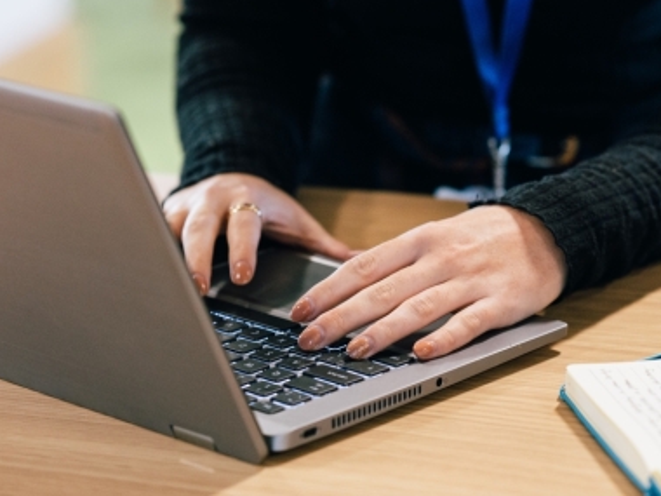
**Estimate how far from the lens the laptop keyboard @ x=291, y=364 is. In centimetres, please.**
104.6 cm

